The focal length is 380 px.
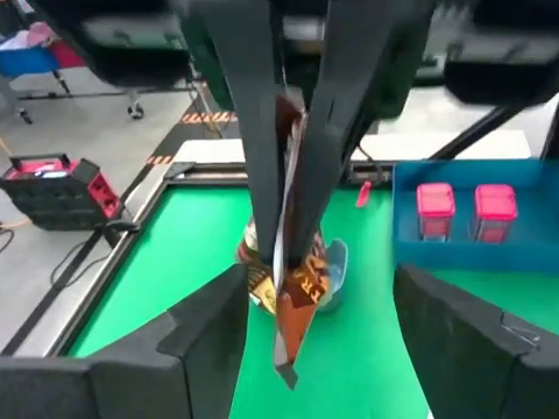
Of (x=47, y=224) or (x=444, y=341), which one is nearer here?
(x=444, y=341)

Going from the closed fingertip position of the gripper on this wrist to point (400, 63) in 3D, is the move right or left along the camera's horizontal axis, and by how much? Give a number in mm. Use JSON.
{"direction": "right", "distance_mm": 25}

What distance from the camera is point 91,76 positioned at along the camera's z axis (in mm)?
3921

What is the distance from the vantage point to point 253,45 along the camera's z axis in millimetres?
108

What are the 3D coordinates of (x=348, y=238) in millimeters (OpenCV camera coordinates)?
(117, 48, 635)

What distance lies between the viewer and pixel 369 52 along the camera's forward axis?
4.10 inches

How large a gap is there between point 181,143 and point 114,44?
2642 millimetres

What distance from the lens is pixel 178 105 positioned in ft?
10.234

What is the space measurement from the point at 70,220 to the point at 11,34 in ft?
7.681

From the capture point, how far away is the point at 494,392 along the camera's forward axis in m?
0.062

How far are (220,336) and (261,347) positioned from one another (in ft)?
1.563

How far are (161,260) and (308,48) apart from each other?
0.614 meters

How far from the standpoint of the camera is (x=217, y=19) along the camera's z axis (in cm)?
10.7

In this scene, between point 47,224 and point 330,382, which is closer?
point 330,382

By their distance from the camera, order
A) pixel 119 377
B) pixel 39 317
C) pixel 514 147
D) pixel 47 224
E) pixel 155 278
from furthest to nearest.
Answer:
1. pixel 47 224
2. pixel 39 317
3. pixel 514 147
4. pixel 155 278
5. pixel 119 377

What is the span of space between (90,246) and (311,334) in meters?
1.891

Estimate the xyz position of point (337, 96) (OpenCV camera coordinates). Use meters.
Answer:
(0.017, -0.033, 0.108)

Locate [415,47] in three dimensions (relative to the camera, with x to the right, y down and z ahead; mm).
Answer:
(40, -48, 109)

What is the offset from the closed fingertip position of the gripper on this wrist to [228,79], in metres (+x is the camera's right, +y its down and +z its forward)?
(-0.028, -0.059, 0.004)

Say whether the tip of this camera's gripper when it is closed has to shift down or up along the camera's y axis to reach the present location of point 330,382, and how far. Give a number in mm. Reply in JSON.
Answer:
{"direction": "down", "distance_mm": 198}

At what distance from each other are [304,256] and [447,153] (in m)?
0.594

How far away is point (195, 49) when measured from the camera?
0.122 meters

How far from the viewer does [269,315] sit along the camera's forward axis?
55.8 centimetres

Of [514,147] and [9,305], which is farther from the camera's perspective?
[9,305]

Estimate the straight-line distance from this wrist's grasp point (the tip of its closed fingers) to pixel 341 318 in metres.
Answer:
0.449

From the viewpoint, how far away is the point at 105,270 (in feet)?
2.218

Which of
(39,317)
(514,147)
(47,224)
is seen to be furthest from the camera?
(47,224)
